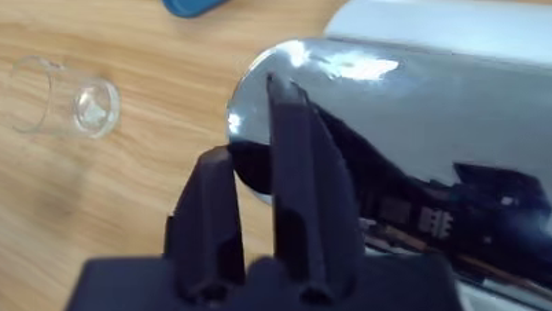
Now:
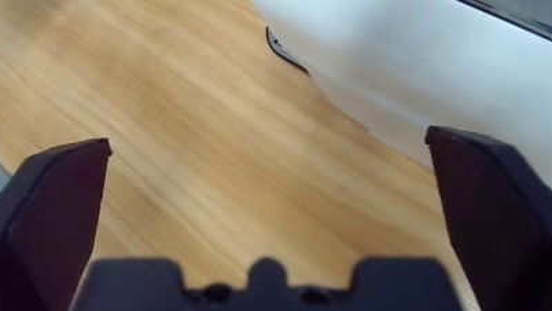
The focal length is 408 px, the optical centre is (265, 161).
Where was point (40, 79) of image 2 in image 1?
[68, 273]
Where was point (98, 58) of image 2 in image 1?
[121, 237]
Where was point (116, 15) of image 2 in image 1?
[124, 185]
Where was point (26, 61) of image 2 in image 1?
[49, 255]
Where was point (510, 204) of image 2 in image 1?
on the gripper
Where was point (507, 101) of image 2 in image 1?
out of view
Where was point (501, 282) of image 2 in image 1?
on the gripper
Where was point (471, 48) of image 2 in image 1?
out of view
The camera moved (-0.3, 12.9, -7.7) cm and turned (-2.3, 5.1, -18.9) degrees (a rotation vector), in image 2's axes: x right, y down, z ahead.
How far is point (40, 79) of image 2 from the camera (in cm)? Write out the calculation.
Match in image 1: (68, 273)
Lens distortion: small
Without the rotation = (68, 273) rotated by (2.3, -5.1, 18.9) degrees = (-1, 182)
Disparity in y = 182 - 79 = 103 px
Pixels from centre = 182 - 161 = 21 px
Depth = (focal length * move down - pixels from centre * move ahead) / disparity = (408 * 12.9 - 21 * (-7.7)) / 103 = (5263.2 - (-161.7)) / 103 = 5424.9 / 103 = 52.7 cm
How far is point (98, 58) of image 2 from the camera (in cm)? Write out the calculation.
Match in image 1: (121, 237)
Lens distortion: small
Without the rotation = (121, 237) rotated by (2.3, -5.1, 18.9) degrees = (65, 165)
Disparity in y = 165 - 58 = 107 px
Pixels from centre = 165 - 161 = 4 px
Depth = (focal length * move down - pixels from centre * move ahead) / disparity = (408 * 12.9 - 4 * (-7.7)) / 107 = (5263.2 - (-30.8)) / 107 = 5294 / 107 = 49.5 cm
